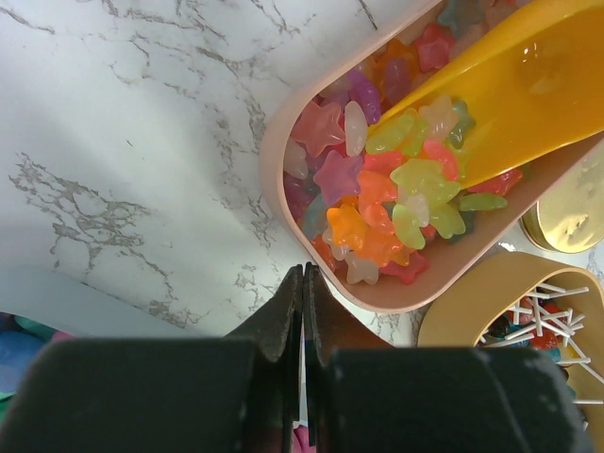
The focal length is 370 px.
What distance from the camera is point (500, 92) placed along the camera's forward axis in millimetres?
161

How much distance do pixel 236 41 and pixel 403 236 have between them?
0.351ft

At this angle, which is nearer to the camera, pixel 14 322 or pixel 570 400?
pixel 570 400

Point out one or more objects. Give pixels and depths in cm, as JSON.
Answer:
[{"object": "pink tray", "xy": [280, 142], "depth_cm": 12.3}, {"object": "table", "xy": [114, 124], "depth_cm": 14.4}, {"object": "candies", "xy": [396, 198], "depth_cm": 15.2}]

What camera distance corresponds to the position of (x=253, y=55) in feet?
0.51

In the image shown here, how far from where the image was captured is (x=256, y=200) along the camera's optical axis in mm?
170

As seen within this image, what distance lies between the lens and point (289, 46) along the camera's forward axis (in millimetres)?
160

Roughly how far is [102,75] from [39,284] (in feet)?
0.27

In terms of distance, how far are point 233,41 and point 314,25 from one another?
0.122 ft

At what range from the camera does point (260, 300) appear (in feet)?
0.59

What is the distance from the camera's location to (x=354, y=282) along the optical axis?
0.16m

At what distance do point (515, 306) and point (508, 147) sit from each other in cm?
9.4

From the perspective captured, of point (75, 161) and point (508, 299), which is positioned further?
point (508, 299)

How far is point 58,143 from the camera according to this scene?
0.456ft

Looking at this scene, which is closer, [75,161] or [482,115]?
[75,161]

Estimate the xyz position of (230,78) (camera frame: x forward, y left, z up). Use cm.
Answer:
(15.5, 3.2, 6.3)

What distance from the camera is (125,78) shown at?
0.14 metres

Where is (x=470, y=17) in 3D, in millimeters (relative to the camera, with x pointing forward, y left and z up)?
(176, -79, 101)
